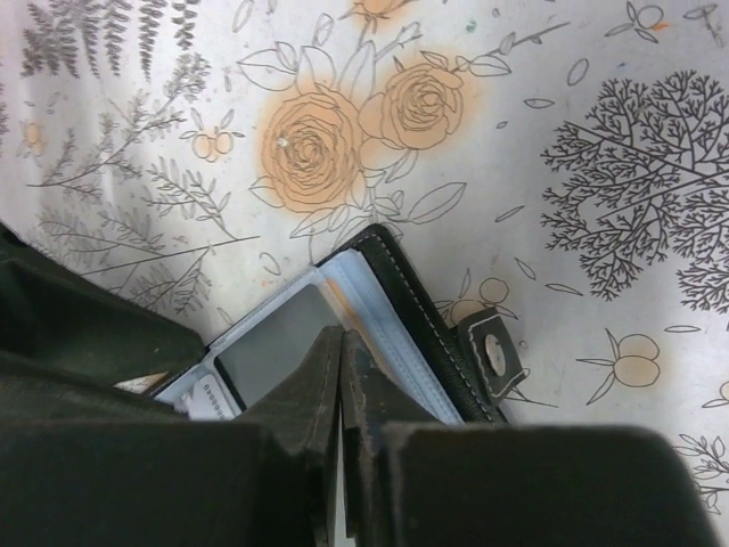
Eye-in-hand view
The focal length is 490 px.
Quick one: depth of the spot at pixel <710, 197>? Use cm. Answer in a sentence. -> The spot at pixel <710, 197> sits 12.8 centimetres from the camera.
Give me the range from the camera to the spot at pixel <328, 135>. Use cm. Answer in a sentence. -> Seen from the camera, the spot at pixel <328, 135> lies at a depth of 16.8 centimetres.
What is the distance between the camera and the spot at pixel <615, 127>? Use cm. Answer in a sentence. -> Looking through the camera, the spot at pixel <615, 127> is about 13.4 centimetres away.
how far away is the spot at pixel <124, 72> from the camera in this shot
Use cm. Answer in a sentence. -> The spot at pixel <124, 72> is at a depth of 20.1 centimetres.
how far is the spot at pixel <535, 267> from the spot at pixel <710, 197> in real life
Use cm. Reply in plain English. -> Straight-line distance, the spot at pixel <710, 197> to the spot at pixel <535, 267>: 4.5 centimetres.
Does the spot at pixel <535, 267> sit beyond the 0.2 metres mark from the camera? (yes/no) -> no
